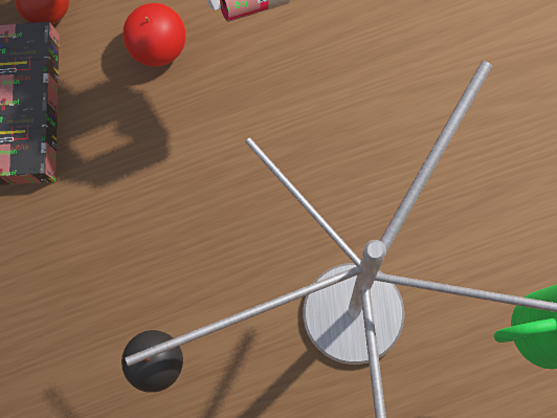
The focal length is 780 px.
(1) Which is farther out, the mug at 556,327 or the box at 14,105?
Solution: The box.
(2) Which is farther out, the spot at pixel 245,345 or the ball at 156,366?
Solution: The spot at pixel 245,345.
(3) Which is farther out, the spot at pixel 480,73 or the spot at pixel 83,182?
Solution: The spot at pixel 83,182.
(4) Which is farther out, the spot at pixel 191,314 or the spot at pixel 156,338?
Solution: The spot at pixel 191,314.
(5) Estimate how far from the lens the spot at pixel 336,301 is. I need it in m.
Solution: About 0.865 m.
(6) Give the depth of the spot at pixel 493,60 relative to the camera. I need it in m.
Solution: About 0.934 m.
